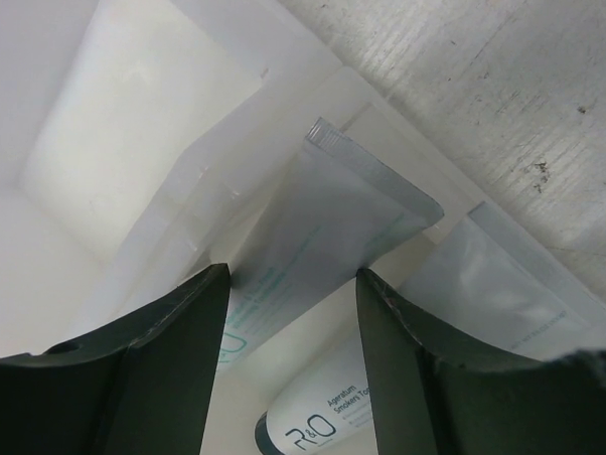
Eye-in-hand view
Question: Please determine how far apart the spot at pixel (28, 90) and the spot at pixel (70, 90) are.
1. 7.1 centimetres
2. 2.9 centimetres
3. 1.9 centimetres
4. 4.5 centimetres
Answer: 3. 1.9 centimetres

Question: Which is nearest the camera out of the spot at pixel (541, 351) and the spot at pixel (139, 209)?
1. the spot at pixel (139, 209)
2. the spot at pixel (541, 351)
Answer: 2. the spot at pixel (541, 351)

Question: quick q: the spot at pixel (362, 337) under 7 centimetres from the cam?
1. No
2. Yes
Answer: 1. No

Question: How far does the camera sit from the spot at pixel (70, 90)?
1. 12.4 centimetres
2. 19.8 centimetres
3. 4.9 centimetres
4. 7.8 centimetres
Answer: 2. 19.8 centimetres

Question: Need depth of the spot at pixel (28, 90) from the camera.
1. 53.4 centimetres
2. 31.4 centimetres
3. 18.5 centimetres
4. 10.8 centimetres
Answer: 3. 18.5 centimetres

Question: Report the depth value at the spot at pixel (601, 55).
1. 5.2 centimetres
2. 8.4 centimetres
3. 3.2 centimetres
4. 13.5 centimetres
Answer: 4. 13.5 centimetres

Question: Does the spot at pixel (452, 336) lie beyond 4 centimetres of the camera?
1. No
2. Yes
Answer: 2. Yes

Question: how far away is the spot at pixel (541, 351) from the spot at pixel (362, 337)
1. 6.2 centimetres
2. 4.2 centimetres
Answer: 1. 6.2 centimetres

